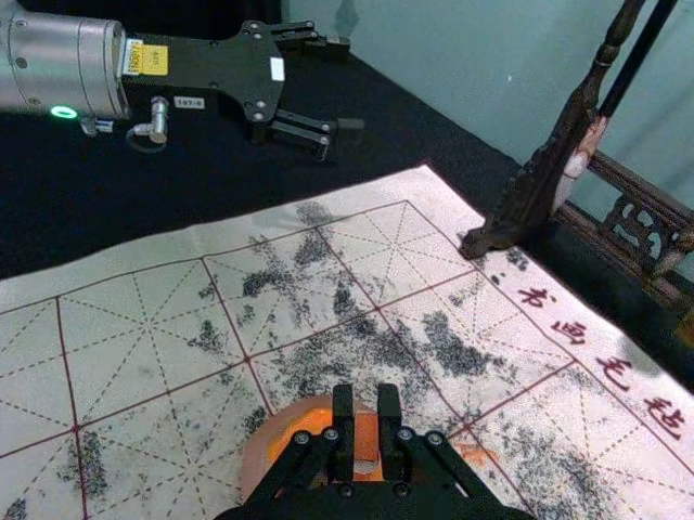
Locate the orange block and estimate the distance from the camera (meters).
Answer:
(368, 443), 0.145 meters

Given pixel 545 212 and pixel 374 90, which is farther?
pixel 374 90

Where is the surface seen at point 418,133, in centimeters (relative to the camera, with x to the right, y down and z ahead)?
(8.6, -14.8, 49.9)

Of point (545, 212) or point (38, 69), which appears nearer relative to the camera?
point (38, 69)

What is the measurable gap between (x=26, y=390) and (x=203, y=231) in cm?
16.0

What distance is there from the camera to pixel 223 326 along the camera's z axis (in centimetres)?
28.5

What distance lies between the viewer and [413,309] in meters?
0.312

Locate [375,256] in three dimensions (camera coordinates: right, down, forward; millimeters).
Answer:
(25, -3, 348)

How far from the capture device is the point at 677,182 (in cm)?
34.9

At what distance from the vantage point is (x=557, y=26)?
392mm

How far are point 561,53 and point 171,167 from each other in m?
0.384

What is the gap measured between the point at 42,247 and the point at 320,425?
254 millimetres

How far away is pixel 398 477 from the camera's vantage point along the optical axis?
13.4 cm

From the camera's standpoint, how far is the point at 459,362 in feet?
0.926

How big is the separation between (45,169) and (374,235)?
30.6 centimetres

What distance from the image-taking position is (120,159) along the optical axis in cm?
40.7

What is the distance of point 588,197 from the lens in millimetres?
408

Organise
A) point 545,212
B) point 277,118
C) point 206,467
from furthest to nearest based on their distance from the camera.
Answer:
point 545,212 → point 277,118 → point 206,467
